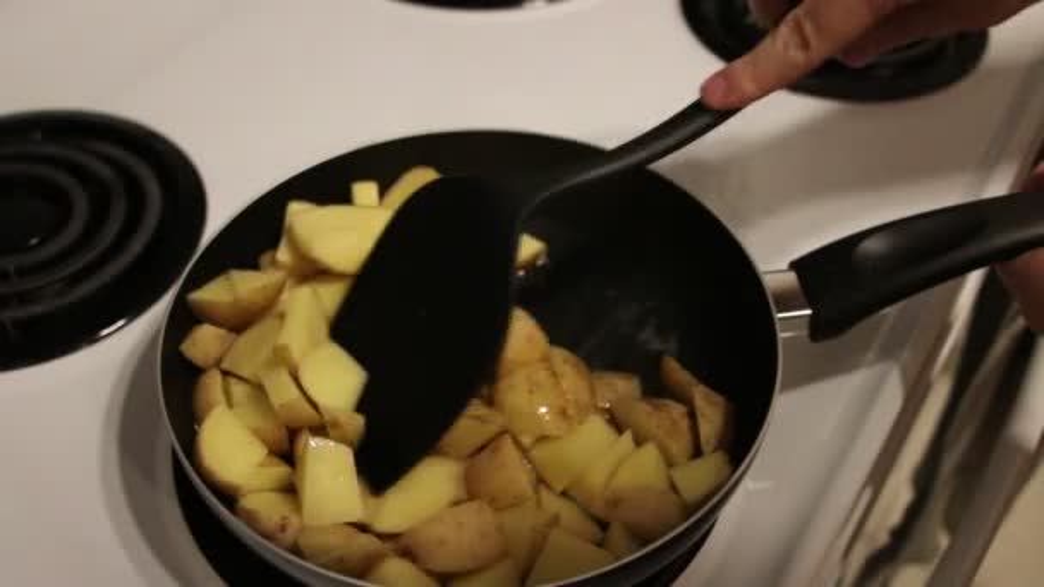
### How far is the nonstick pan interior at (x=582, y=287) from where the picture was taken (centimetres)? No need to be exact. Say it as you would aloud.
seventy-nine centimetres

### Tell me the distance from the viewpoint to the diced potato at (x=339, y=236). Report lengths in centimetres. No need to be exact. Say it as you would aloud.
seventy-four centimetres

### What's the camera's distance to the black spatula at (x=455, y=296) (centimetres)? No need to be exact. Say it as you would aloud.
seventy-two centimetres

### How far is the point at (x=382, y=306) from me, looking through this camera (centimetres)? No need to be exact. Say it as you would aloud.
seventy-three centimetres

